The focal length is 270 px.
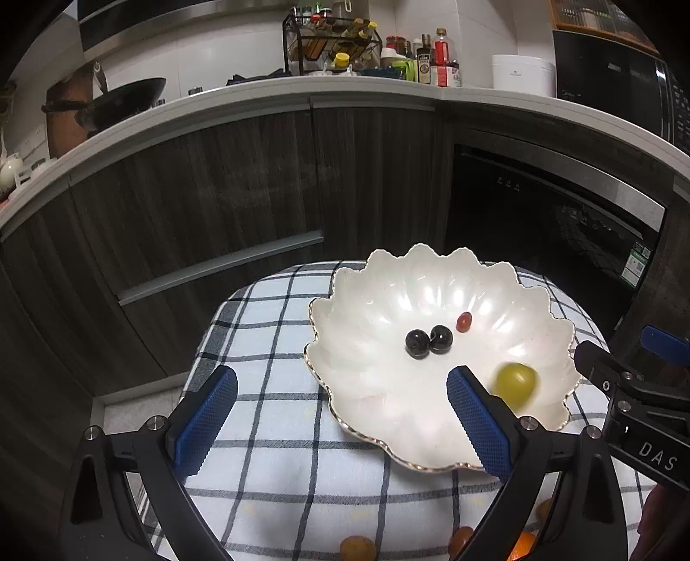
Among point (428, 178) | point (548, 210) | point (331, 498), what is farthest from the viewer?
point (428, 178)

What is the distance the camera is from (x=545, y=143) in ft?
1.218

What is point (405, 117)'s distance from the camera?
57.0 cm

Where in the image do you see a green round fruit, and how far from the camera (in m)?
[515, 385], 0.181 m

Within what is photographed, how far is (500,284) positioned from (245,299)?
0.360 metres

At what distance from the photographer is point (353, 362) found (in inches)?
10.59

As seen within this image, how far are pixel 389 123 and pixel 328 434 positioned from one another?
0.675m

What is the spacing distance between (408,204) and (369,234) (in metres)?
0.149

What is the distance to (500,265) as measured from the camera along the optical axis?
30.4cm

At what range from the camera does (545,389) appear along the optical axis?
19.6 cm

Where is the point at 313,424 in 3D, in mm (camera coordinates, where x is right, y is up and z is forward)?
(-27, -124, 228)

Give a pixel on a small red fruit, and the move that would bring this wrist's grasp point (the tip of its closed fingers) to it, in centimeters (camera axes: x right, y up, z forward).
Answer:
[464, 322], offset (14.9, 0.0, 16.7)

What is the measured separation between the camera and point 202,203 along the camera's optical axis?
50.7cm

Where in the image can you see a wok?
(125, 102)

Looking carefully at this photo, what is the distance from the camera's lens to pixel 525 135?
0.410 metres

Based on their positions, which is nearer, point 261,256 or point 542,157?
point 542,157

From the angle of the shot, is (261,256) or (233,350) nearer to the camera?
(233,350)

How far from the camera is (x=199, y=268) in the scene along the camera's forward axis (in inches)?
23.12

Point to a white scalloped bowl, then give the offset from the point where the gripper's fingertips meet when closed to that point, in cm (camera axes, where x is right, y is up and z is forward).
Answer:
[380,389], offset (3.8, -6.0, 12.1)

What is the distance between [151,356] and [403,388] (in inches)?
30.14

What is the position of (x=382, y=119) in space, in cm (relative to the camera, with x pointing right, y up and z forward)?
(10.2, 43.6, 55.6)
